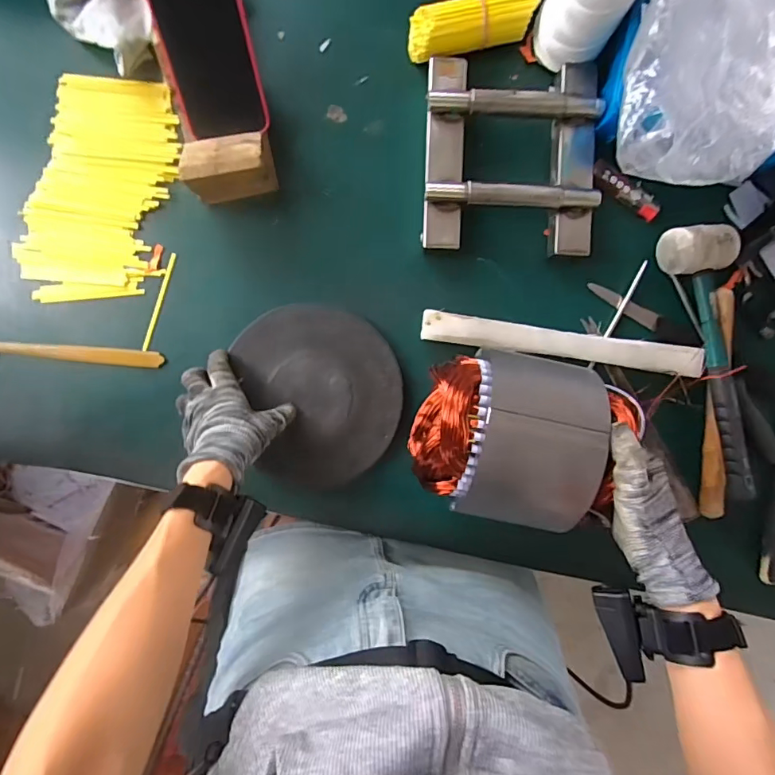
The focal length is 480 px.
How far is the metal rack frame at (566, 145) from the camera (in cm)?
50.5
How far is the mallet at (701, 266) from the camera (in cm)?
50.9
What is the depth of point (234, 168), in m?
0.461
